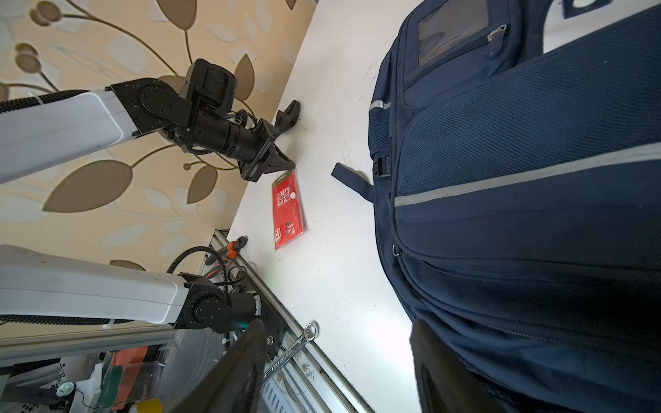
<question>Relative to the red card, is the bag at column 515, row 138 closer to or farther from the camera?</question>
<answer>Closer.</answer>
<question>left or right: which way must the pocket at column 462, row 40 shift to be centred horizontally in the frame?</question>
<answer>Left.</answer>
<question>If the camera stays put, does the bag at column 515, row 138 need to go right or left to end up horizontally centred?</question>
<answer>Left.</answer>
